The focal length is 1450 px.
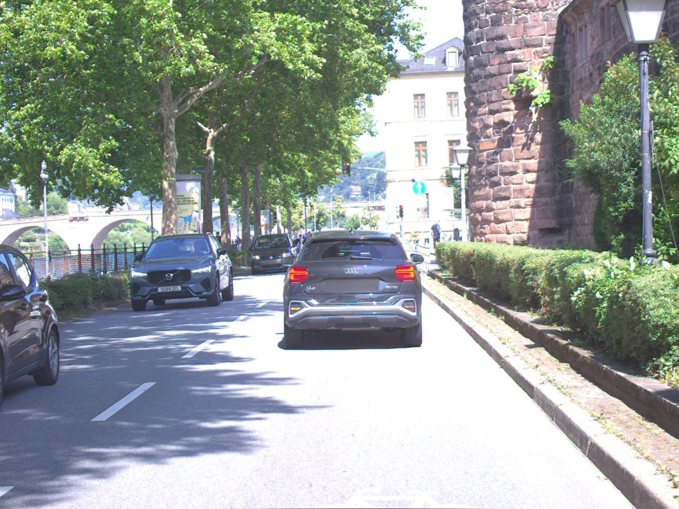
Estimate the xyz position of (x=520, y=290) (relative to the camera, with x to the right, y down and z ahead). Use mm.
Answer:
(2784, 559, 22408)

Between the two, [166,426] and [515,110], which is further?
[515,110]

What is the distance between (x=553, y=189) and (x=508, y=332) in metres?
32.8

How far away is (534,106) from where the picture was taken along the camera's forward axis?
5140 centimetres

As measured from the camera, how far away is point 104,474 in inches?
361

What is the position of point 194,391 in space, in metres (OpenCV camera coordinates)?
(-1.39, 1.30, 13.93)

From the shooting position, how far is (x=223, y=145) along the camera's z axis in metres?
66.7

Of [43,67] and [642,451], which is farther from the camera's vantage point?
[43,67]

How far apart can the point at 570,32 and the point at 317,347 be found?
3379 cm

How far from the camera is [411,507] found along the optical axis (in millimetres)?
8045

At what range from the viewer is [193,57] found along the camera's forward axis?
4726 cm

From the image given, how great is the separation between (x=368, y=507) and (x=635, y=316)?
4424 millimetres

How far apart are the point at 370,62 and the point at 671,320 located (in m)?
44.1

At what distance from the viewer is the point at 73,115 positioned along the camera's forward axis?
5196 cm

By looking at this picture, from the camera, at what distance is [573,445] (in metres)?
10.2

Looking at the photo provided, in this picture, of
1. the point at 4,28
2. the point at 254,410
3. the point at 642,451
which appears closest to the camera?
the point at 642,451

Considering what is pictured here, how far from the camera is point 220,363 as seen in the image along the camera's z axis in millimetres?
16813

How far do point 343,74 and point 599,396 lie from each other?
154ft

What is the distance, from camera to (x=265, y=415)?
39.7 ft

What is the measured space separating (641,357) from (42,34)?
37.4 metres

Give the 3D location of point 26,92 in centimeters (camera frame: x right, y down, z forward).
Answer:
(-1183, -610, 5509)

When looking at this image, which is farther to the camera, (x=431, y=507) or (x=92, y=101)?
(x=92, y=101)

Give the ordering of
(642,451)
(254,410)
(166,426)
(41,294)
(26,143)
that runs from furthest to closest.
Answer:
(26,143) > (41,294) > (254,410) > (166,426) > (642,451)
